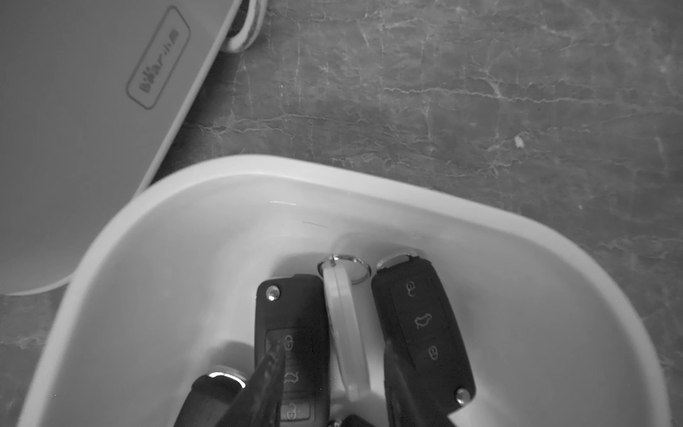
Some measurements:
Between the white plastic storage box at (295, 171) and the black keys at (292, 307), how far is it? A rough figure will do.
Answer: 7 cm
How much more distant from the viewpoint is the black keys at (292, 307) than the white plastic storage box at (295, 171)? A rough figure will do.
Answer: 4 cm
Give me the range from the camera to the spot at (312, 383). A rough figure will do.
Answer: 11 cm
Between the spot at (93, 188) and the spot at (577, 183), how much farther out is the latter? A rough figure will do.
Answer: 5 cm
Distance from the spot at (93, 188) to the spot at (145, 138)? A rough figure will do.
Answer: 3 cm
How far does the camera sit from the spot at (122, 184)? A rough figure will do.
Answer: 10 cm
